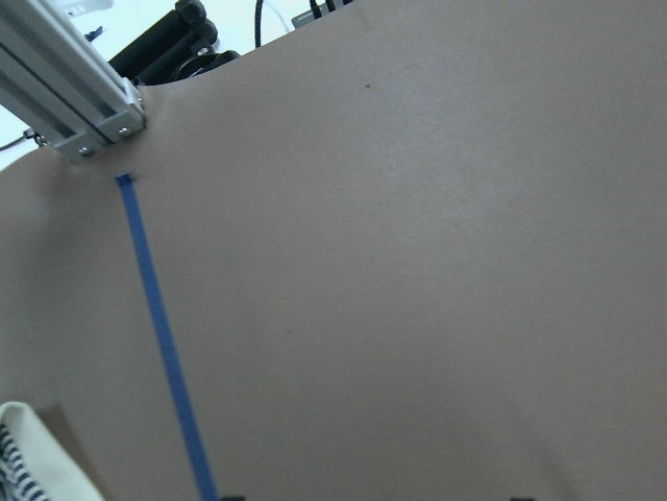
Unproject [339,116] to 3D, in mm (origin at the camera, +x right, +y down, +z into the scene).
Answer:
(3, -91, 332)

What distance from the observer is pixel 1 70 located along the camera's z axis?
28.1cm

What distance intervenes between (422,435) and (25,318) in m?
0.27

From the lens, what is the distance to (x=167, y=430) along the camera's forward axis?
0.28 m

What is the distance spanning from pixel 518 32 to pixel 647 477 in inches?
10.75

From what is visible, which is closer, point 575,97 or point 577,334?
point 577,334

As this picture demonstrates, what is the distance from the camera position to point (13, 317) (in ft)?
1.08

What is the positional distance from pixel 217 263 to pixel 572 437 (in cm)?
22.2

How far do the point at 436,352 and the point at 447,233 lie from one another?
70 mm

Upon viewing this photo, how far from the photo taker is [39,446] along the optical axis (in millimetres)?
280

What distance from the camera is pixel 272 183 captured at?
0.32 metres

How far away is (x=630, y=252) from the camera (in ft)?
0.85

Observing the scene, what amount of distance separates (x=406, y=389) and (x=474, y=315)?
0.180 ft

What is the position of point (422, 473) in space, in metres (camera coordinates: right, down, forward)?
(0.044, 0.112, 0.242)

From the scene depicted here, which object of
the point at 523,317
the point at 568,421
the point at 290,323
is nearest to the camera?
the point at 568,421

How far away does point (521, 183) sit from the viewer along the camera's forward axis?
0.29 metres

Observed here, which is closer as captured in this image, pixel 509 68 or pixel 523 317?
pixel 523 317

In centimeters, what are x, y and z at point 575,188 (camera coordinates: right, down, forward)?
(13.9, -3.5, 27.9)

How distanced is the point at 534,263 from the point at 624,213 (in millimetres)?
58

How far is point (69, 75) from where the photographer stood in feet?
0.98

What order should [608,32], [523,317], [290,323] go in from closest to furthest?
[523,317]
[290,323]
[608,32]

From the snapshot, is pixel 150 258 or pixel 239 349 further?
pixel 150 258

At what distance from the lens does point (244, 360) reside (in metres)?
0.28
